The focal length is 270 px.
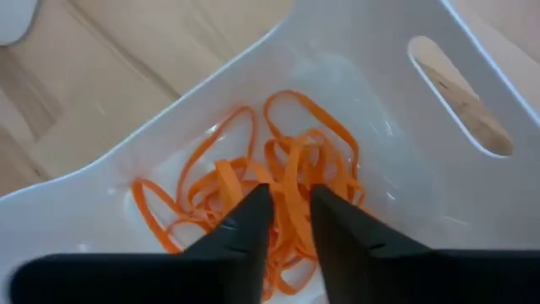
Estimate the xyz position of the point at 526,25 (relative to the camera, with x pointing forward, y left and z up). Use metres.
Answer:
(0.162, -0.154, 0.074)

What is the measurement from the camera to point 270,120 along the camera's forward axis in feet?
0.56

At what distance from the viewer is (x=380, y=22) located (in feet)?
0.56

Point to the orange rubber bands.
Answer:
(295, 156)

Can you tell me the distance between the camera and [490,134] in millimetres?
163

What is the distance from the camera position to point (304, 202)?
144mm

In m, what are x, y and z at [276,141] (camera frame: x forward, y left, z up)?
(0.169, -0.005, 0.006)

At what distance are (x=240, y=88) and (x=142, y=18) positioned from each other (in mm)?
86

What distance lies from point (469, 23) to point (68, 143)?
27.2 cm

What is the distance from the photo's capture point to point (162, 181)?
17.9cm

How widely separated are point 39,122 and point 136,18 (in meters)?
0.10

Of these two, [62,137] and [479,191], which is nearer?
[479,191]

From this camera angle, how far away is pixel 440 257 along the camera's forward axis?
0.04 m

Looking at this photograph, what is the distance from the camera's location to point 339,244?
7.4 cm

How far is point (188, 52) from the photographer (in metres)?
0.18

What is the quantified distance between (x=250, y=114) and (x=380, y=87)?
0.08m

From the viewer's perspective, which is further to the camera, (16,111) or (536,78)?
(16,111)

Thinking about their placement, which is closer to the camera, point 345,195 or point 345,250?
point 345,250
